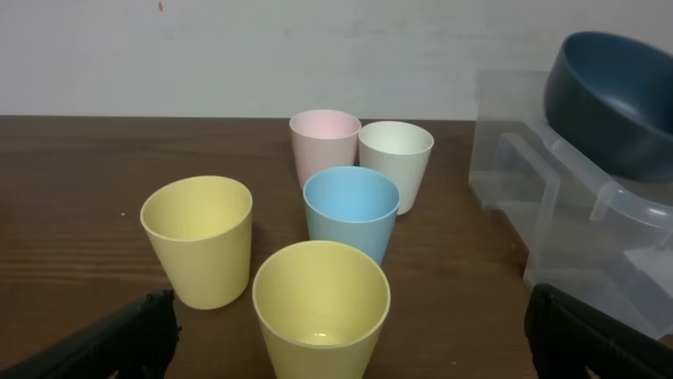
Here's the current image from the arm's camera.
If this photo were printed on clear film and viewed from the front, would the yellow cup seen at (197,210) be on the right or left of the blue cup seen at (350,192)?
left

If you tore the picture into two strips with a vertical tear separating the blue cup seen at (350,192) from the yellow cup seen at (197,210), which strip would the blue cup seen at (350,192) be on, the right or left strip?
right

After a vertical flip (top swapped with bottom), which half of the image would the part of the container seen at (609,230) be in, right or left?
right

